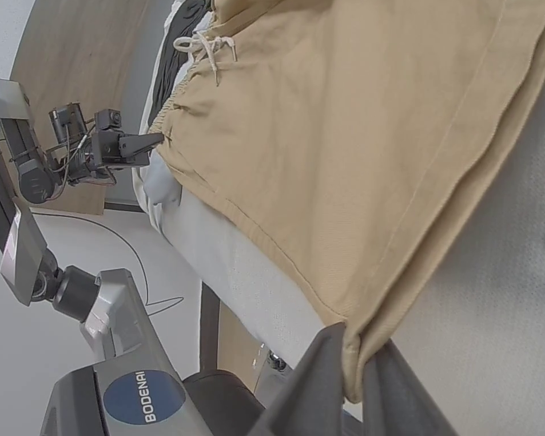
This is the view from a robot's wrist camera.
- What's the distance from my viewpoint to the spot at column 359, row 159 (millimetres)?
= 167
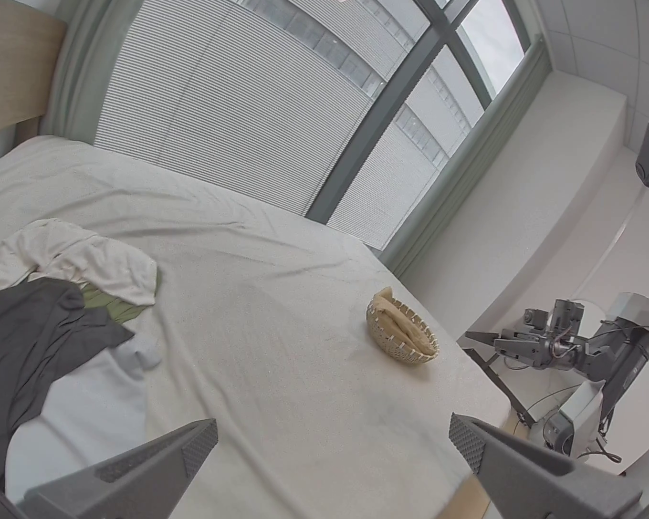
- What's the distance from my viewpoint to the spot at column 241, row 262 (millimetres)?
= 676
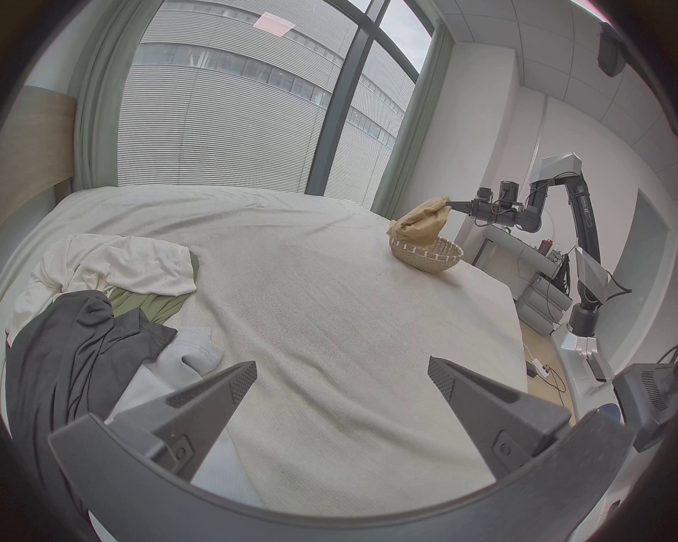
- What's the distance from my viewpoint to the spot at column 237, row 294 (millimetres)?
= 261
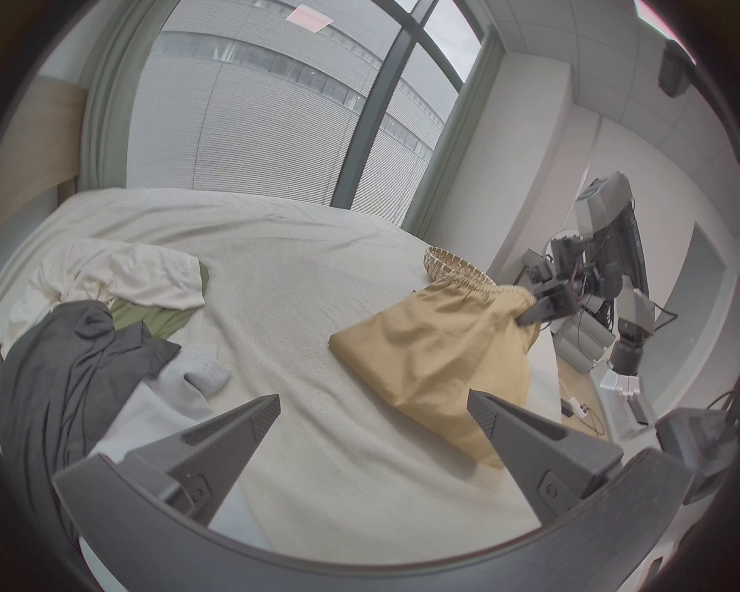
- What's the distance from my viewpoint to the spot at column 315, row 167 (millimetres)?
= 1169
